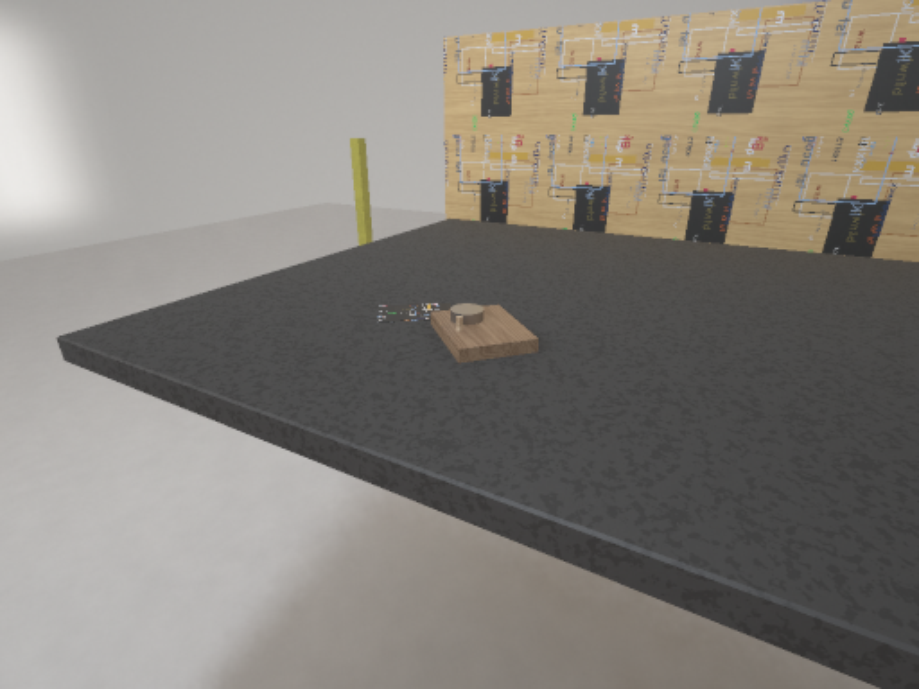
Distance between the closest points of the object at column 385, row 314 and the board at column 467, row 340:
0.007 metres
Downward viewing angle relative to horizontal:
24°
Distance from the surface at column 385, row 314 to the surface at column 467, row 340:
0.142 metres
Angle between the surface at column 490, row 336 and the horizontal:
2°
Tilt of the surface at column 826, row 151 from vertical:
0°
